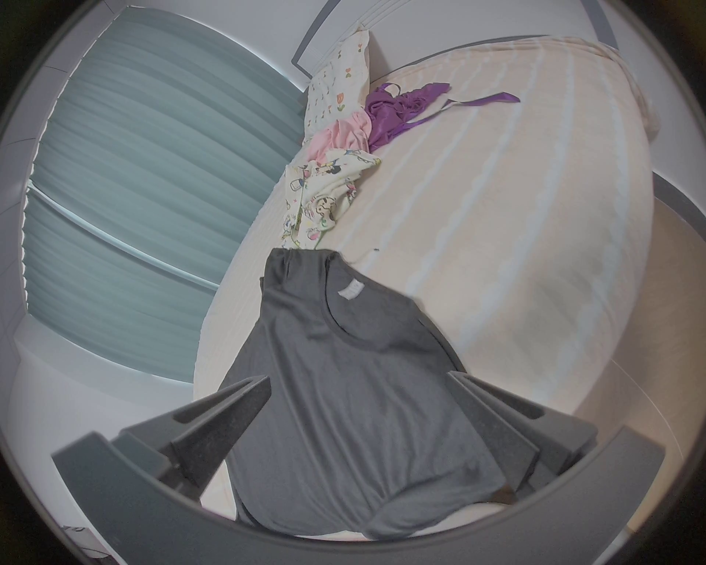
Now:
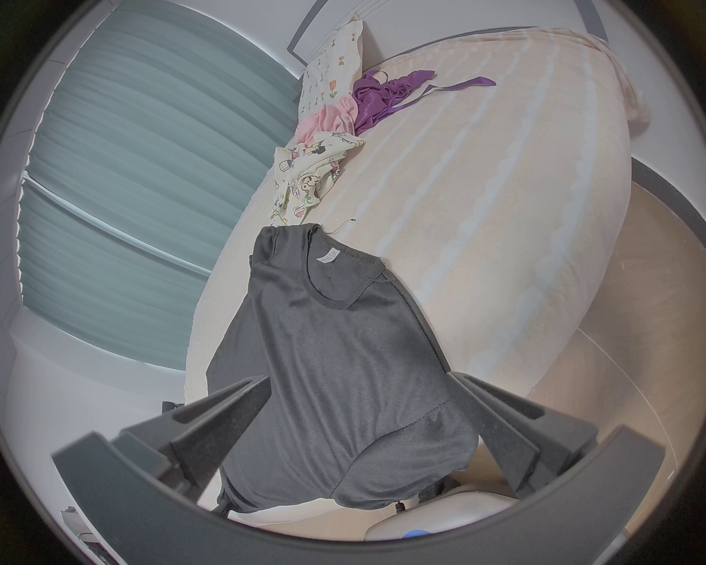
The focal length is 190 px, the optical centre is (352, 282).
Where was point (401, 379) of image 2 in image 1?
[438, 429]
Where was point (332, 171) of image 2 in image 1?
[348, 192]
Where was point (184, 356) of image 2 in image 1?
[192, 369]
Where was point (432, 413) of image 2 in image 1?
[470, 462]
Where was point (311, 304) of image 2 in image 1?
[333, 341]
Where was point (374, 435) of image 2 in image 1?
[409, 480]
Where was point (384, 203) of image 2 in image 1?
[410, 233]
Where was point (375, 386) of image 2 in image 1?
[410, 435]
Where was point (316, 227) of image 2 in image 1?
[333, 255]
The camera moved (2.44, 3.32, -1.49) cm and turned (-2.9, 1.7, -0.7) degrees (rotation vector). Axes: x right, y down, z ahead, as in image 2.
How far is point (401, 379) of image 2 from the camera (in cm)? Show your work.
Same point in image 1: (438, 429)
Lens distortion: too large to triangulate
Estimated depth ≈ 14.7 cm
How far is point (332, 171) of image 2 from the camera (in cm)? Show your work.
Same point in image 1: (348, 192)
Lens distortion: too large to triangulate
Estimated depth ≈ 35.4 cm
